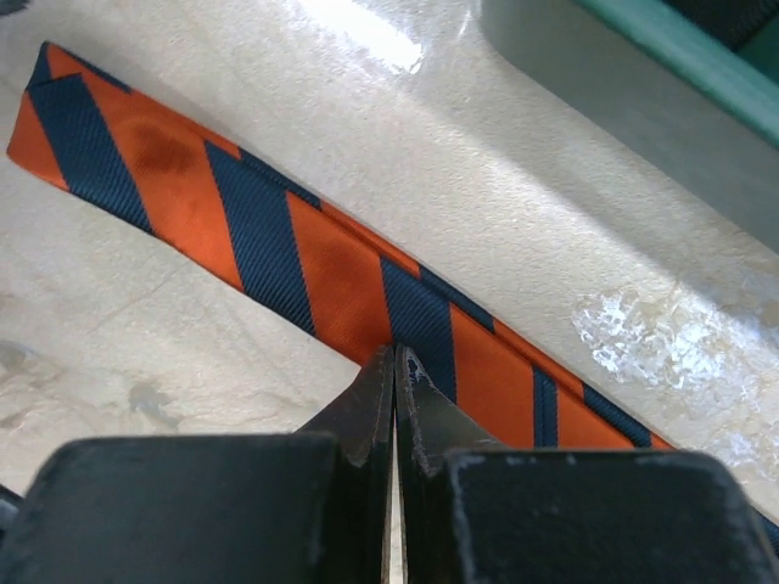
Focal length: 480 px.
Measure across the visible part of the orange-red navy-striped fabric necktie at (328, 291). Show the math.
Actual span ≈ 3.8 cm
Edges: (306, 330), (366, 228)
Span in the image = √((366 - 306)² + (330 - 228)²) = 118 px
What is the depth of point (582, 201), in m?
0.14
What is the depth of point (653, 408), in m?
0.15
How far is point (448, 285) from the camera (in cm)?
15.0
